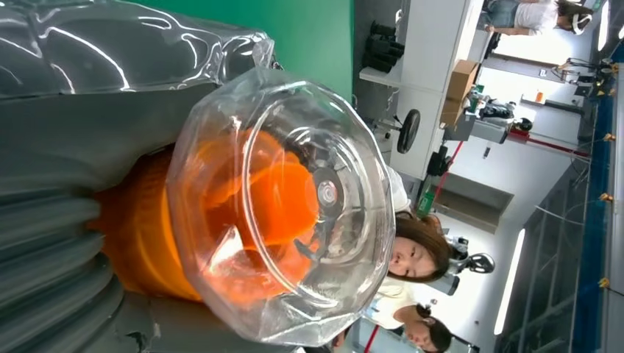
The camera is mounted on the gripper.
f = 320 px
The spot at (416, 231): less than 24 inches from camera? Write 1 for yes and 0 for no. 0
